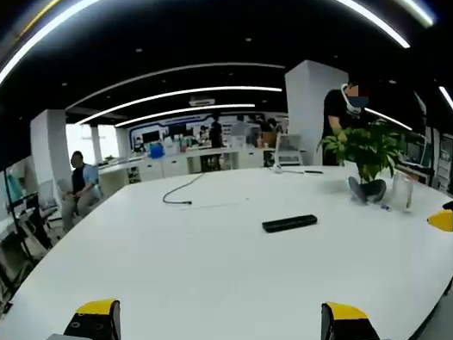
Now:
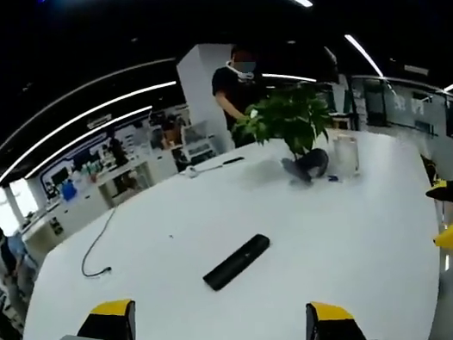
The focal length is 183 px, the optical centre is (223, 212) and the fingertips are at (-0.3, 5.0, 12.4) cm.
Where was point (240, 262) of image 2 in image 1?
[292, 224]
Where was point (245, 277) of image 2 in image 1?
[291, 233]
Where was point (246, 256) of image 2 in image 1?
[298, 222]
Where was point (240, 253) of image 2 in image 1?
[294, 219]
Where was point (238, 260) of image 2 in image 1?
[291, 222]
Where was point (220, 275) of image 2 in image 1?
[274, 225]
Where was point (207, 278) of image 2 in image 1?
[265, 224]
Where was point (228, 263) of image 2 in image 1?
[283, 221]
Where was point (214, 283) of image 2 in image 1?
[269, 227]
